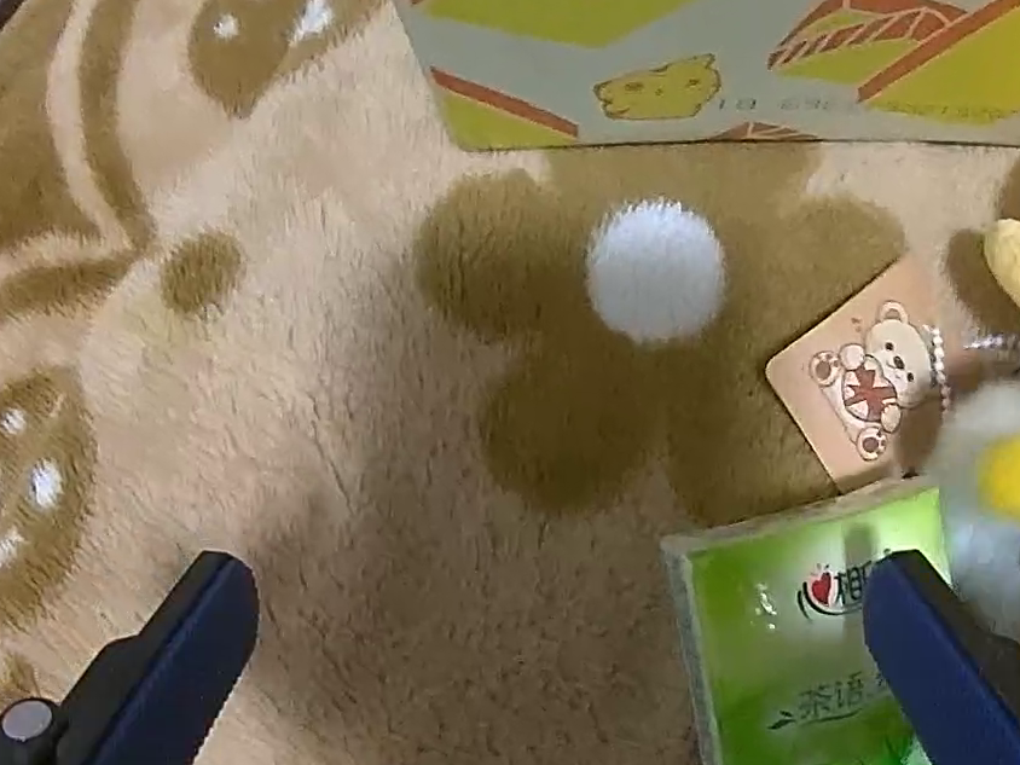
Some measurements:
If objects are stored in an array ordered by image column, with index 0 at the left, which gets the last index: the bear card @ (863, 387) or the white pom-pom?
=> the bear card
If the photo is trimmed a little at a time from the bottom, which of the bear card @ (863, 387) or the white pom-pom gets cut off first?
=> the bear card
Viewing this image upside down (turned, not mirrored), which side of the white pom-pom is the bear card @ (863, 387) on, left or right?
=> left
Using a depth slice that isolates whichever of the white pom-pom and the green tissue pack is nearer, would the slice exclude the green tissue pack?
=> no
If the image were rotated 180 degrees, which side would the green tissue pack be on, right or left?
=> left
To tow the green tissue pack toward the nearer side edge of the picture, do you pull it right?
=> yes
